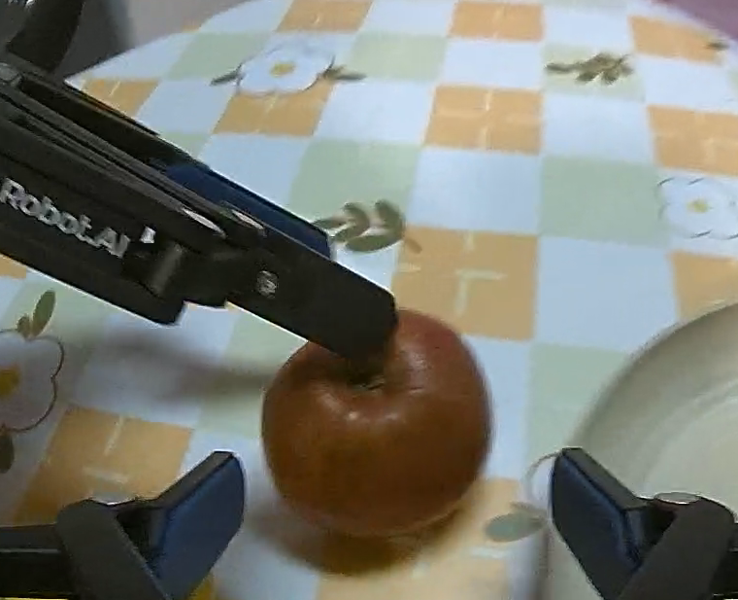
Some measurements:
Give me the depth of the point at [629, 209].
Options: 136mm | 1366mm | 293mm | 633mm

293mm

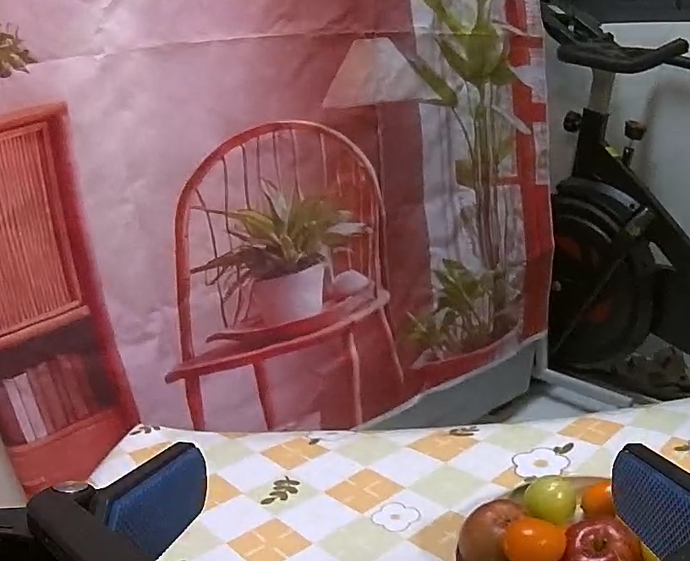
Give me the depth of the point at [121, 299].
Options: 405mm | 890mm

890mm

